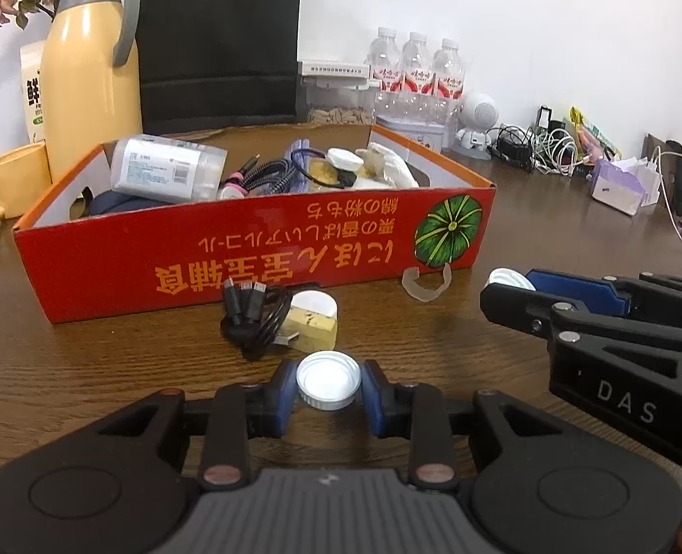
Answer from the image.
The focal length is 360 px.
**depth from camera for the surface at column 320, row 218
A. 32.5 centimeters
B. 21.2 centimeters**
B.

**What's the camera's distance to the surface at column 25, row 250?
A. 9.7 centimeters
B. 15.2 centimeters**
B.

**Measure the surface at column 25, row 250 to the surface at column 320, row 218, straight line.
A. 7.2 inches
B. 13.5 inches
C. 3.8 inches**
A.

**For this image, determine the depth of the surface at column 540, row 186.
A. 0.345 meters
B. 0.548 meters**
B.

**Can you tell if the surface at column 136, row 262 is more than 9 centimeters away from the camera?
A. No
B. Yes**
B.

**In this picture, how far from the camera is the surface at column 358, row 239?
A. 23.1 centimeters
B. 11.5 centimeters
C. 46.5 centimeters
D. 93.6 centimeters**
A.

